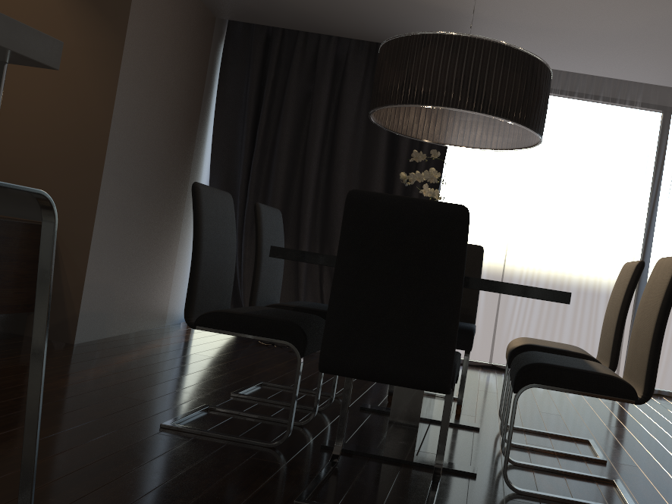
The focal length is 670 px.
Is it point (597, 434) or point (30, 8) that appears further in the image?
point (30, 8)

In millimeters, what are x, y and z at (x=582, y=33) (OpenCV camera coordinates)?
(1652, -1476, 4325)

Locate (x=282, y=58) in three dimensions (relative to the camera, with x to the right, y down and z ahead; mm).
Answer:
(-440, -1635, 5765)

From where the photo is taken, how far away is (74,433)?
250 centimetres

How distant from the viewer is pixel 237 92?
5845 mm

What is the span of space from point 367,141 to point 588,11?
7.16ft

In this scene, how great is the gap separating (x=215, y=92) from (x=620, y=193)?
3.54 meters

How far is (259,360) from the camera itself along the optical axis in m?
4.51

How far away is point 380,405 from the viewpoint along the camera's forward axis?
360cm

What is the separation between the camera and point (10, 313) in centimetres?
406

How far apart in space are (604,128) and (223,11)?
10.7 feet

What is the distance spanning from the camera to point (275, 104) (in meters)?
5.76

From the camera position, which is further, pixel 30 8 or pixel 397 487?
pixel 30 8

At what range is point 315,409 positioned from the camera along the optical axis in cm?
294

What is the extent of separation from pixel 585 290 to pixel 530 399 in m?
1.58

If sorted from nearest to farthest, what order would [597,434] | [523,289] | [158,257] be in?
1. [523,289]
2. [597,434]
3. [158,257]

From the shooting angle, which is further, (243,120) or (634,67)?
(243,120)

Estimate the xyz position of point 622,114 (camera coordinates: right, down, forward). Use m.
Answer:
(2.47, -1.20, 5.52)

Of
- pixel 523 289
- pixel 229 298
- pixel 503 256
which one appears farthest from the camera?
pixel 503 256

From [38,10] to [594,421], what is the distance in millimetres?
4222

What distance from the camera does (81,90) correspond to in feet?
14.0

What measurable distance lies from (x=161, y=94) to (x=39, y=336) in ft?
11.8

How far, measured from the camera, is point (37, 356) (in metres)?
1.49
